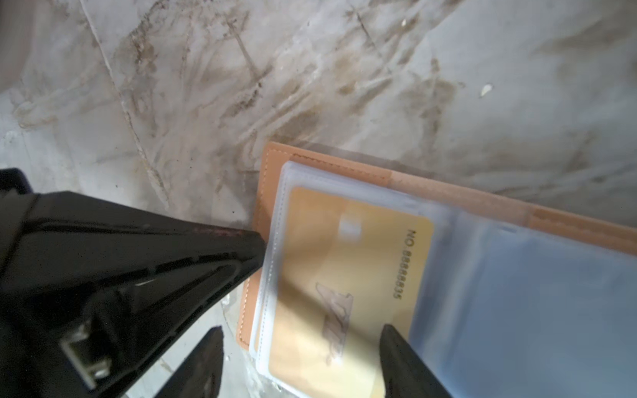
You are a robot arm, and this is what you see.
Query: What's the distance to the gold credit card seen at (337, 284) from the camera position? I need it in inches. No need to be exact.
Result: 4 in, roughly.
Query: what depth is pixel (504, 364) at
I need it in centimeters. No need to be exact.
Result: Maybe 9 cm.
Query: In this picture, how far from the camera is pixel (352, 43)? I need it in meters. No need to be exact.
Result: Its depth is about 0.10 m.
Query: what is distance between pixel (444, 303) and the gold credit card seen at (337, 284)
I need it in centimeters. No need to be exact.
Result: Somewhere around 4 cm.
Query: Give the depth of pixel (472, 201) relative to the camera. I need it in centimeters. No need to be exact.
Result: It's roughly 9 cm from the lens.
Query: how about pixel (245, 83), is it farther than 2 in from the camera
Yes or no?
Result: Yes
